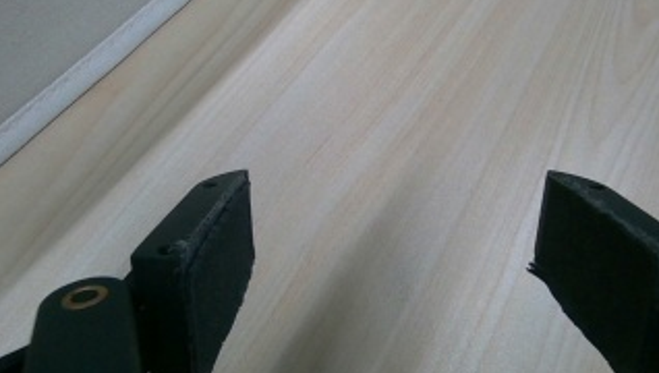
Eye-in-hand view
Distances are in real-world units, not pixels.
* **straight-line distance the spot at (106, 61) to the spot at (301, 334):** 122 millimeters.
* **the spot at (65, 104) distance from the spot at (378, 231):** 121 millimeters.
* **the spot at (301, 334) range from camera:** 147 millimeters.
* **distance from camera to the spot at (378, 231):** 162 millimeters.
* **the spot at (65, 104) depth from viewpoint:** 165 millimeters.
